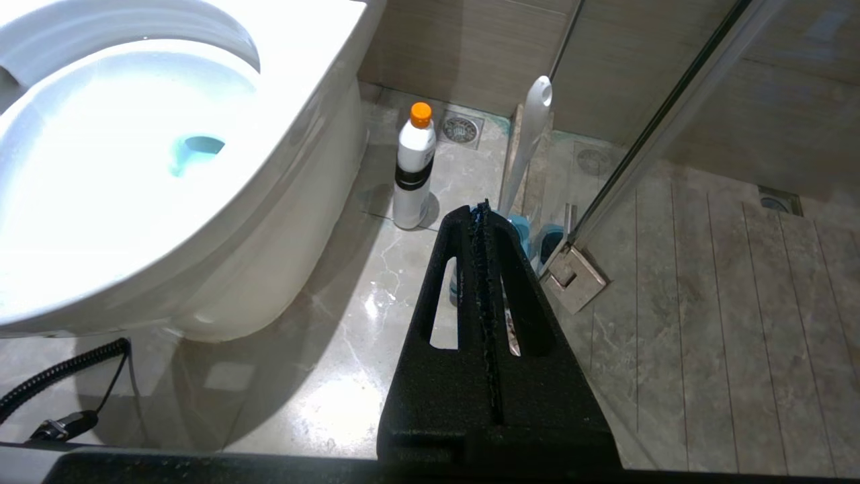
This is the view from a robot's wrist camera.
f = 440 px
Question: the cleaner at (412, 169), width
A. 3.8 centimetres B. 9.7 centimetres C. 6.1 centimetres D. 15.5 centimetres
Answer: C.

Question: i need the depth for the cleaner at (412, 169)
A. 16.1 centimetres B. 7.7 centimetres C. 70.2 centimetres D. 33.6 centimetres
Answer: C.

